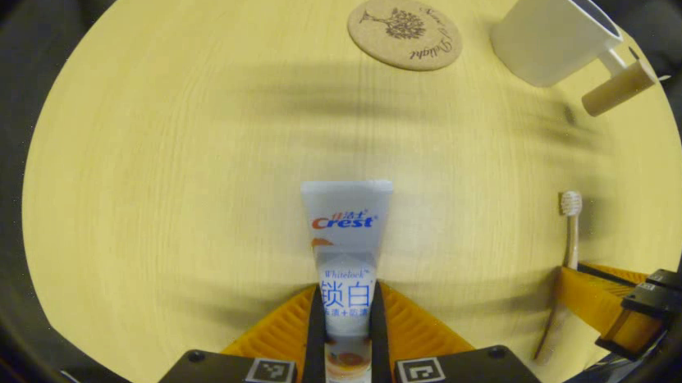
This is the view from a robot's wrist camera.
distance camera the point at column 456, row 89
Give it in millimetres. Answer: Approximately 168 millimetres.
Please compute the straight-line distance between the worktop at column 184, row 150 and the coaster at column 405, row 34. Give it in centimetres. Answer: Looks like 19.5 centimetres.
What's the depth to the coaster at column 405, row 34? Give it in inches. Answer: Estimated at 6.7 inches.
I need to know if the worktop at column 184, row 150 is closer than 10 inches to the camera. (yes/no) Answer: yes
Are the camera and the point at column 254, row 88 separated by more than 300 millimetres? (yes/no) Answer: no
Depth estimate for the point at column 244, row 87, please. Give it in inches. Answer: It's roughly 6.5 inches from the lens.
